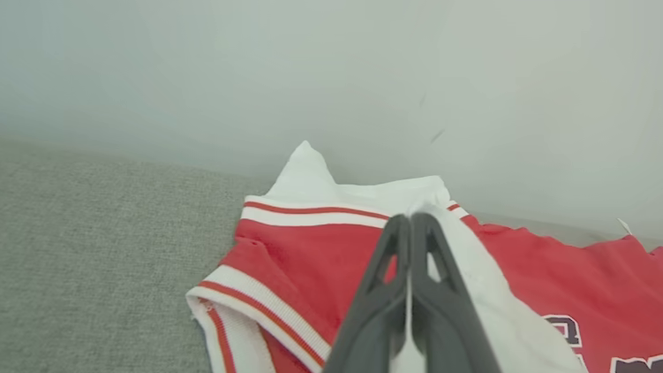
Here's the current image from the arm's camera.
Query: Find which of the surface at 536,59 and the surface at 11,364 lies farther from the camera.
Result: surface at 536,59
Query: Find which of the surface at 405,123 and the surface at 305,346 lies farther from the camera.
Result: surface at 405,123
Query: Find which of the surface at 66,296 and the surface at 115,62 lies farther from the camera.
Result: surface at 115,62
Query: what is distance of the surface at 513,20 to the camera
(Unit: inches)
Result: 15.7
